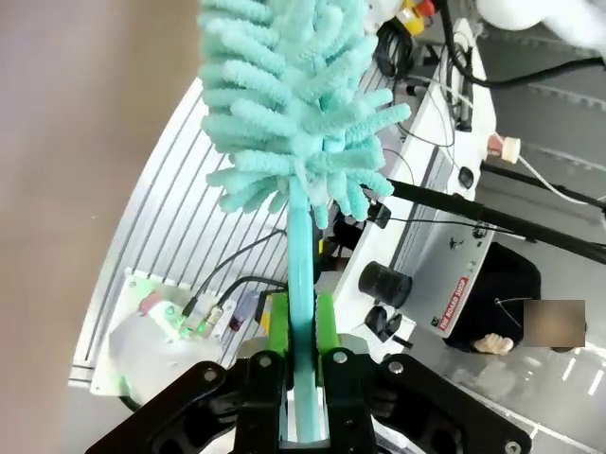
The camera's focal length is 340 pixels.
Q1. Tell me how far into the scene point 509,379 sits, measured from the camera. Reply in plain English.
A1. Relative to the camera, point 509,379 sits at a depth of 1.887 m.

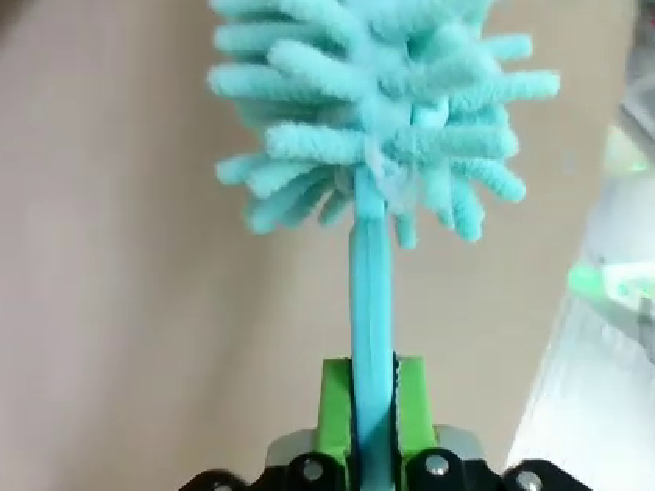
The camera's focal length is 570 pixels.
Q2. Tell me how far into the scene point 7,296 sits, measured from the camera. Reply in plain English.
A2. Relative to the camera, point 7,296 sits at a depth of 0.258 m.

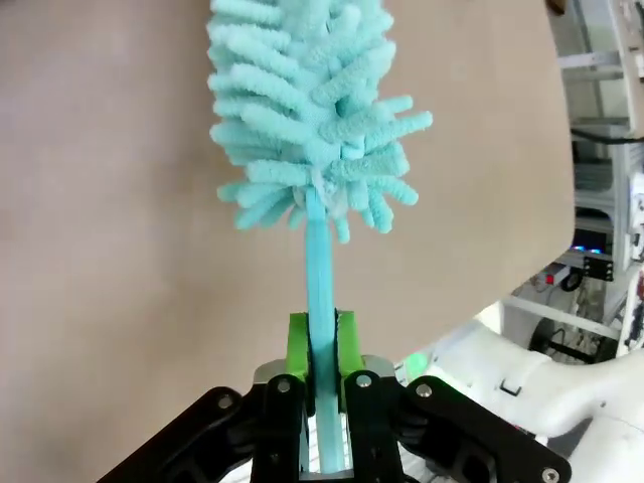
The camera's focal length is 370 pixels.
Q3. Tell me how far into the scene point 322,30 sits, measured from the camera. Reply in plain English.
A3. Relative to the camera, point 322,30 sits at a depth of 0.108 m.

